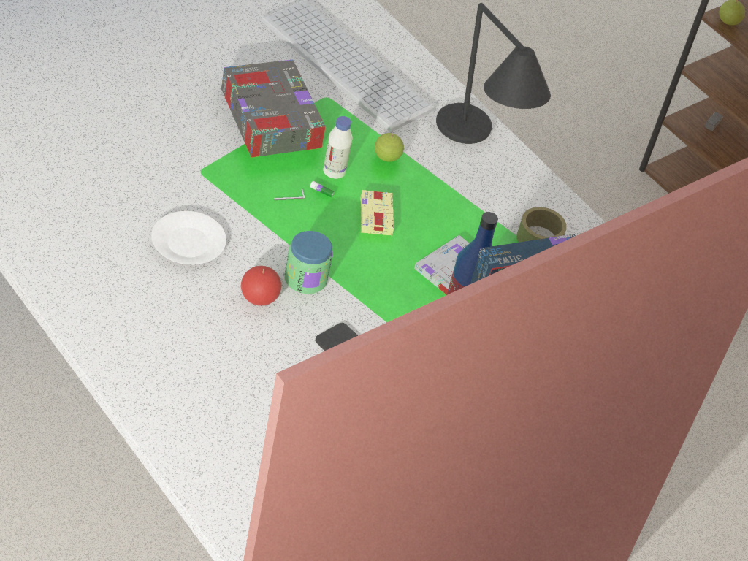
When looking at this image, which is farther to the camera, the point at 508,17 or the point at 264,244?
the point at 508,17

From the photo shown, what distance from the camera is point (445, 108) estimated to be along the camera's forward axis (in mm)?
3599

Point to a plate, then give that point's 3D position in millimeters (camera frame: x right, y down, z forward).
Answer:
(188,237), at (-361, -83, 3238)

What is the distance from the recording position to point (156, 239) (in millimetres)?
3206

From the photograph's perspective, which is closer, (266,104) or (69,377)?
(266,104)

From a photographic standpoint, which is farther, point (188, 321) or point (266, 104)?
point (266, 104)

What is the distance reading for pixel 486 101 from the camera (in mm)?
4922

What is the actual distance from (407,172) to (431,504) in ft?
2.72

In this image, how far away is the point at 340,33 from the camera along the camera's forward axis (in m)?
3.72

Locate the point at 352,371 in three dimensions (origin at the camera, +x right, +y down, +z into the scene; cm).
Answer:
(-3.1, 13.2, 240.4)

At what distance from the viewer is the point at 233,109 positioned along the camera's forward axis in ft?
11.46

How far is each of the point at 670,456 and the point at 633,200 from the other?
4.378 ft

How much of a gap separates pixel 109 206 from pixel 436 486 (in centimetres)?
89.5

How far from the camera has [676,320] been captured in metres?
3.03

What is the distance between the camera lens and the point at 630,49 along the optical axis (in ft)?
17.07

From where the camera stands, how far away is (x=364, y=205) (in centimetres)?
334.9

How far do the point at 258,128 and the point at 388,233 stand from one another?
348 mm

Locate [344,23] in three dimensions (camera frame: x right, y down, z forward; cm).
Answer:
(-6.7, -58.5, 377.5)
